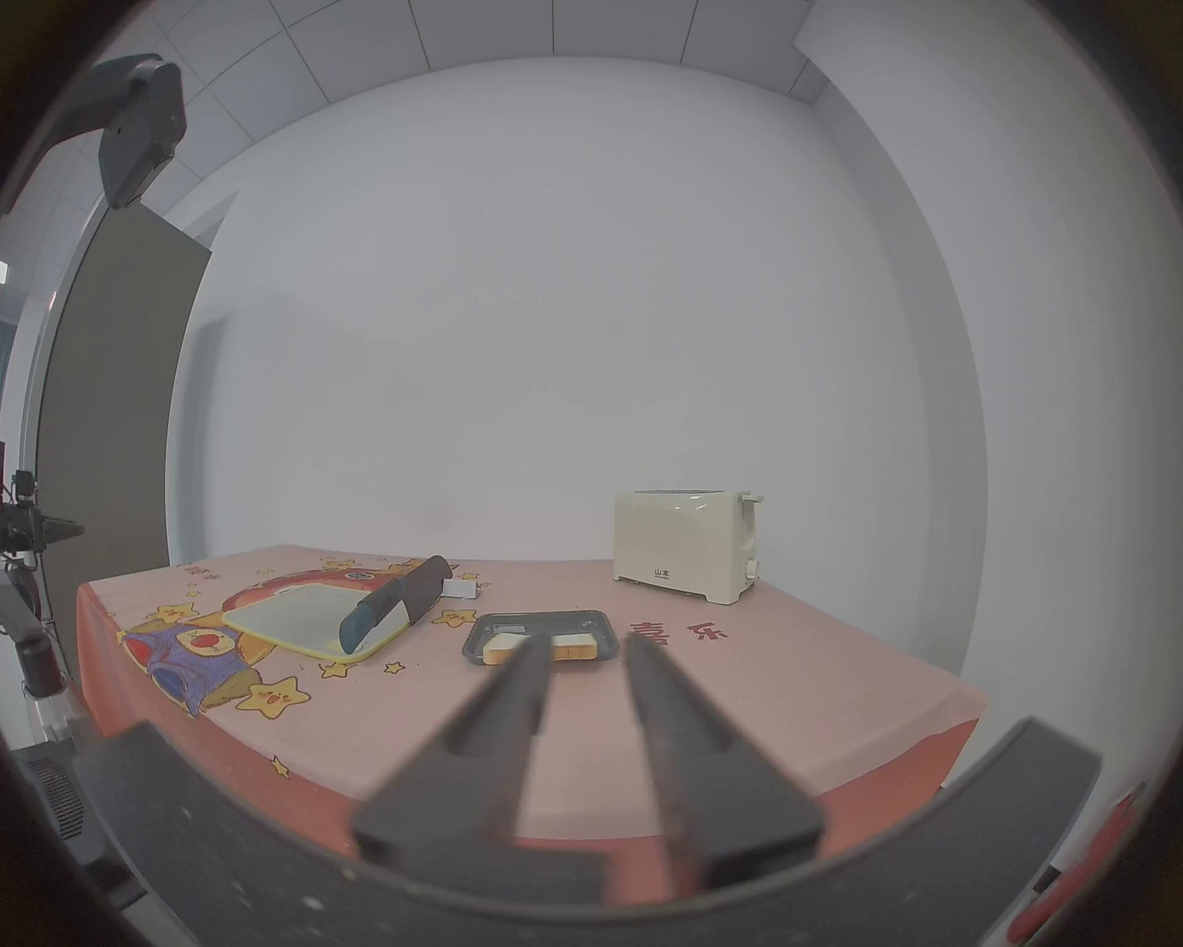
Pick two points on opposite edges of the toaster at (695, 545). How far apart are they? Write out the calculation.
Physical size ≈ 23.7 cm
Endpoints: (613, 539), (756, 550)
Size in the image = √((756 − 613)² + (550 − 539)²) = 143 px
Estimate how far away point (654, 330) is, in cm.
74.2
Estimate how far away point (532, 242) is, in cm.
72.8
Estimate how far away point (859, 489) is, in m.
0.740
